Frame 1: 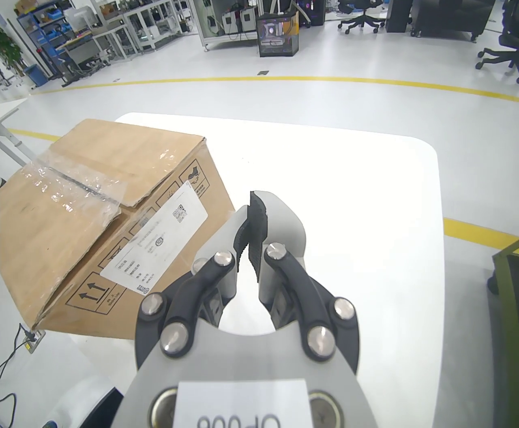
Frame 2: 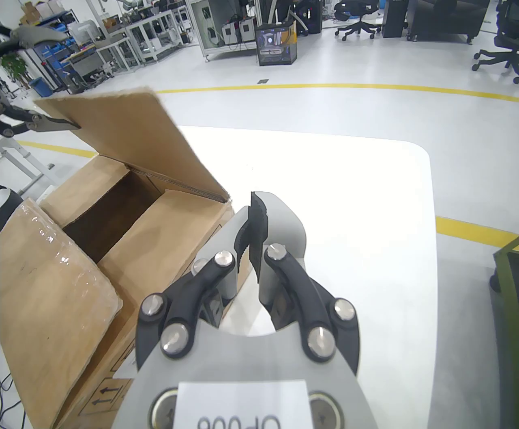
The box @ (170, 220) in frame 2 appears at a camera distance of 0.225 m.
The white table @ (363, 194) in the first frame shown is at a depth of 0.330 m.
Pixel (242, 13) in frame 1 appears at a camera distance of 2.531 m.
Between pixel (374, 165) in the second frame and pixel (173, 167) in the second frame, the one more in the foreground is pixel (173, 167) in the second frame.
